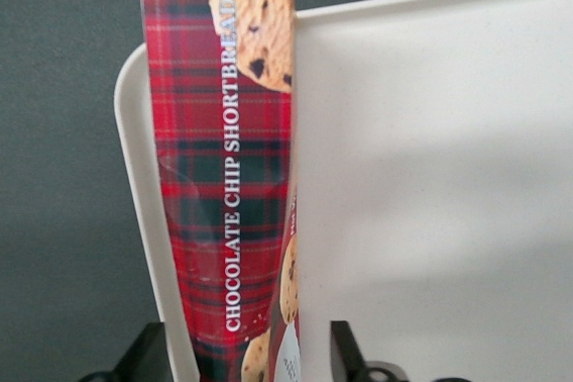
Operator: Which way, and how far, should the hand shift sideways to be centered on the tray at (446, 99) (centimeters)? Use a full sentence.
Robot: The left/right displacement of the tray at (446, 99) relative to the tool tip is 9.5 cm to the right.
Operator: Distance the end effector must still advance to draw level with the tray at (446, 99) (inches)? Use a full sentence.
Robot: Moving straight along its axis, the tool tip reaches the level of the tray at (446, 99) after 1.5 in.
